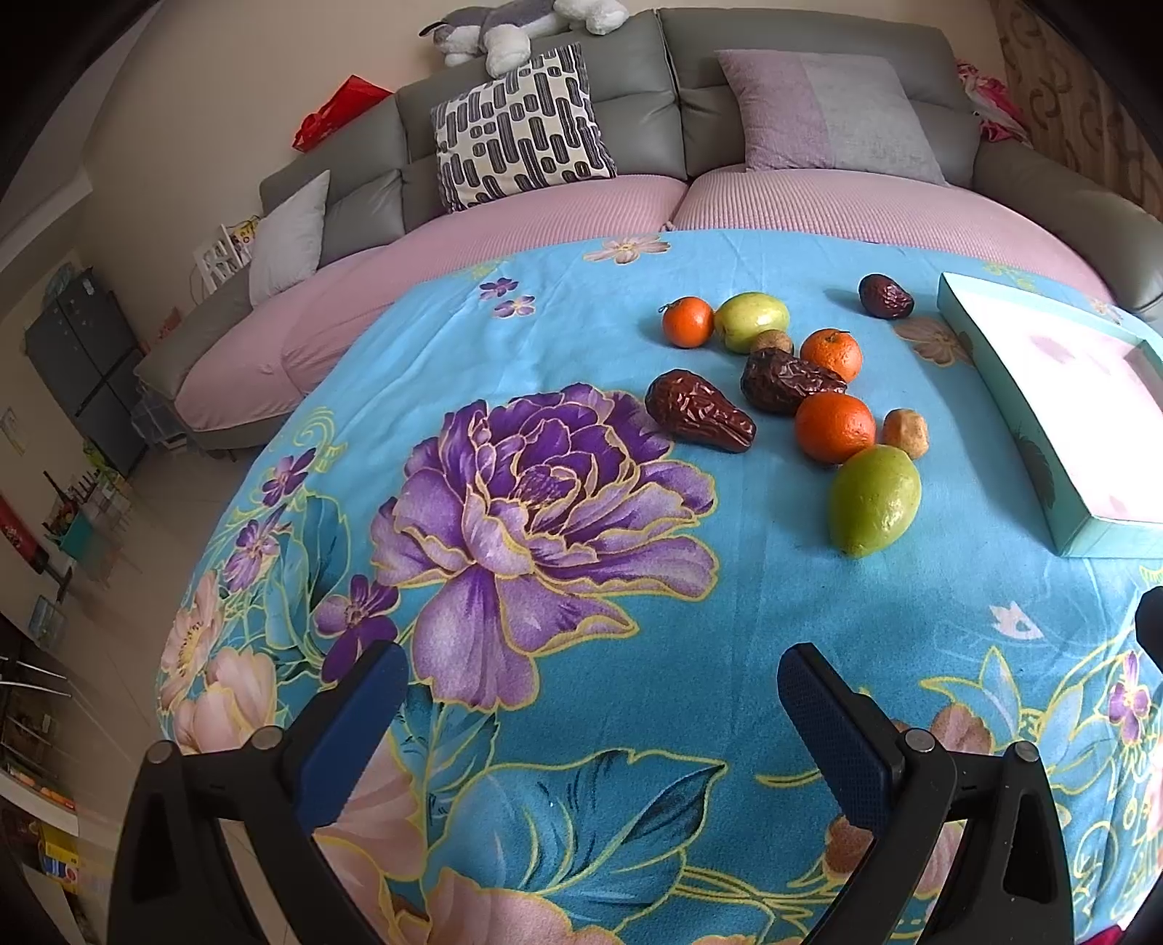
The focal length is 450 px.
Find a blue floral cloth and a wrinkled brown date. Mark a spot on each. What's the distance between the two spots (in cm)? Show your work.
Blue floral cloth: pixel (591, 765), depth ≈ 13.1 cm
Wrinkled brown date: pixel (684, 405), depth ≈ 19.6 cm
Gap across the image ≈ 13.9 cm
Depth gap = 19.6 - 13.1 = 6.5 cm
Distance = √(gap across the image² + depth gap²) = √(13.9² + 6.5²) = 15.3 cm
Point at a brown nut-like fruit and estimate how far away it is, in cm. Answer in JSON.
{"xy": [882, 296], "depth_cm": 23.9}
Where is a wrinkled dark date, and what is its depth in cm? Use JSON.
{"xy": [777, 381], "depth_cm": 19.7}
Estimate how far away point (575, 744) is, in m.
0.138
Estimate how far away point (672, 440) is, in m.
0.218
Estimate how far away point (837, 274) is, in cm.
29.8
